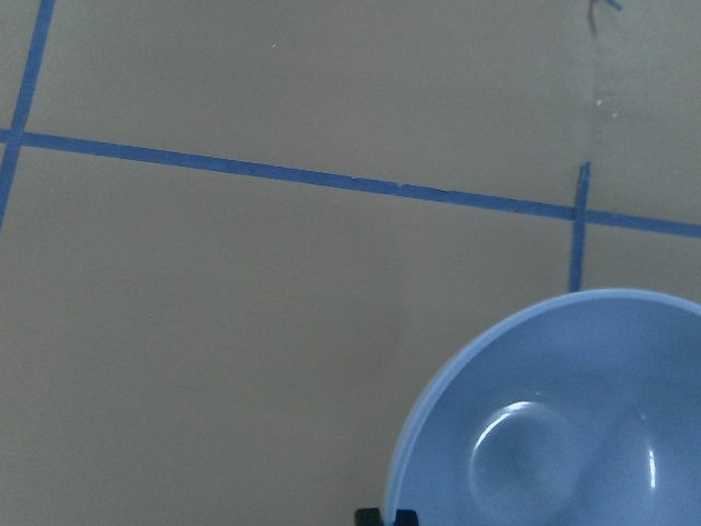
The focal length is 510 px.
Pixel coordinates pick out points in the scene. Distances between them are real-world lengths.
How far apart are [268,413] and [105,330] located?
11.9 centimetres

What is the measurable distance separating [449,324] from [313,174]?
139mm

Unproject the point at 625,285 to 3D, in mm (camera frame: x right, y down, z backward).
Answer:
(195, 14, -360)

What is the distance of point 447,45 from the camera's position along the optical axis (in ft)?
1.221

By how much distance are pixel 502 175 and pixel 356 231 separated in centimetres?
11.2

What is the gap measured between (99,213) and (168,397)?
5.14 inches

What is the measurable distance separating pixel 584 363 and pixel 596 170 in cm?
21.6

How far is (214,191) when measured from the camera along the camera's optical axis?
0.346m

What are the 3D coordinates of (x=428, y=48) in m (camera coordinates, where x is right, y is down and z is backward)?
(0.057, -0.158, -0.371)

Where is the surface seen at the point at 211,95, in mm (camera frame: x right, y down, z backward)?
(-97, -118, -355)

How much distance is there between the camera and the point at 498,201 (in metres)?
0.360

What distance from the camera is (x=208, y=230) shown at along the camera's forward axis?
1.125ft

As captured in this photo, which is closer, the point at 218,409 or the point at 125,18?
the point at 218,409

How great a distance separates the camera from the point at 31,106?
0.346 meters

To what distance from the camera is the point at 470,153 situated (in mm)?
362

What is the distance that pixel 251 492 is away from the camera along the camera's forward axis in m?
0.324

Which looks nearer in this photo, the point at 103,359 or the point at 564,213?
the point at 103,359

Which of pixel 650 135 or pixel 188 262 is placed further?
pixel 650 135

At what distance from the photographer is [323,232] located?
34.8 centimetres

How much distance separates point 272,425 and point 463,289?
0.157 m

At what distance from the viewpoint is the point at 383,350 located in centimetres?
34.1
